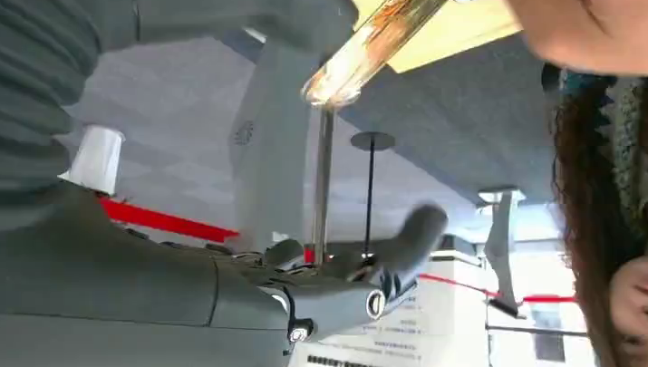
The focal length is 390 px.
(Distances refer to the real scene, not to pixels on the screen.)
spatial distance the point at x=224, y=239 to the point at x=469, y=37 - 1044 millimeters
